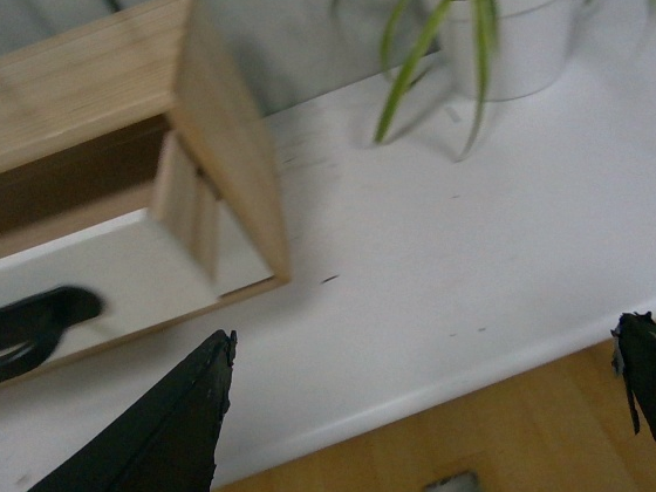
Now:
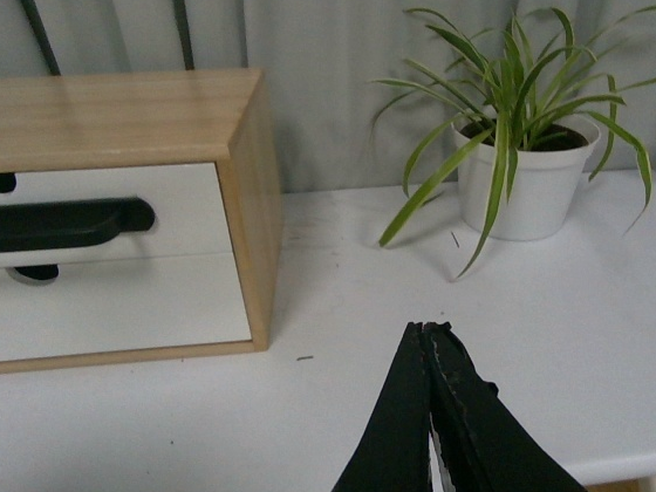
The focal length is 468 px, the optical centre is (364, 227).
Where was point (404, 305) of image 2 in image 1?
[415, 198]
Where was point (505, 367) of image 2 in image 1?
[527, 235]
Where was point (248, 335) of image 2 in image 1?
[269, 273]
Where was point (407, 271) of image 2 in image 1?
[410, 162]
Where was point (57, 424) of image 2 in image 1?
[121, 400]
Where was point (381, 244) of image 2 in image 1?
[377, 141]
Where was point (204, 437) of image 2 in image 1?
[255, 378]
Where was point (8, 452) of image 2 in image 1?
[88, 434]
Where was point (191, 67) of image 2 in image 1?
[117, 9]
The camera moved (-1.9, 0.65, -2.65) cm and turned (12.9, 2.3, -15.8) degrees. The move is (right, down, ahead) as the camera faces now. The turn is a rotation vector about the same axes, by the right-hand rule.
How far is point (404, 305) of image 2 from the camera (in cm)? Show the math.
Match in image 1: (415, 198)
Lens distortion: small
With the camera's turn undone = (415, 198) rotated by (-12.9, -2.3, 15.8) degrees = (388, 315)
Parallax in x = 388 - 404 = -16 px
Pixels from centre = 388 - 364 = 24 px
Depth = (focal length * move right - pixels from centre * move ahead) / parallax = (468 * (-1.9) - 24 * (-2.65)) / (-16) = (-889.2 - (-63.6)) / (-16) = -825.6 / (-16) = 51.6 cm
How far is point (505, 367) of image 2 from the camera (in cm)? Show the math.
Match in image 1: (527, 235)
Lens distortion: small
With the camera's turn undone = (527, 235) rotated by (-12.9, -2.3, 15.8) degrees = (489, 384)
Parallax in y = 384 - 367 = 17 px
Pixels from centre = 384 - 227 = 157 px
Depth = (focal length * move down - pixels from centre * move ahead) / parallax = (468 * 0.65 - 157 * (-2.65)) / 17 = (304.2 - (-416.05)) / 17 = 720.25 / 17 = 42.4 cm
